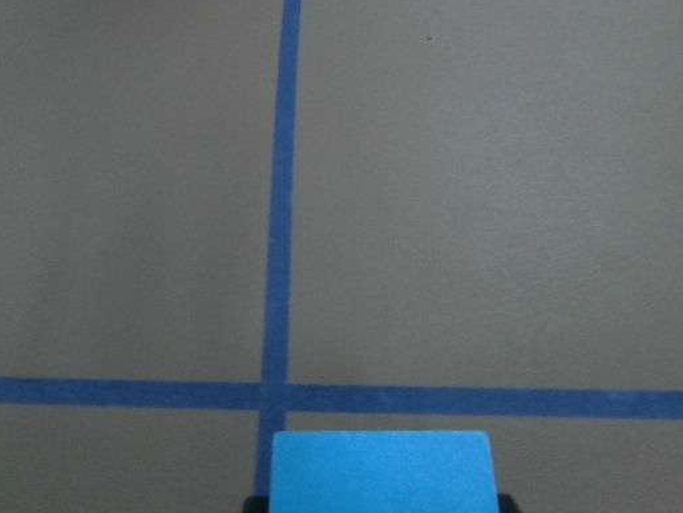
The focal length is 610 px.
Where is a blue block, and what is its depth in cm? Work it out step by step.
Pixel: (326, 472)
Edge pixels: (271, 472), (492, 472)
Apparent size = 492 - 271 = 221 px
Actual size ≈ 5.2 cm
Distance = focal length × actual size / apparent size = 610 × 5.2 / 221 = 14.4 cm
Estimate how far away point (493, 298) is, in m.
0.24
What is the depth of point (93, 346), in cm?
24.2
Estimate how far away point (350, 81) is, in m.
0.31
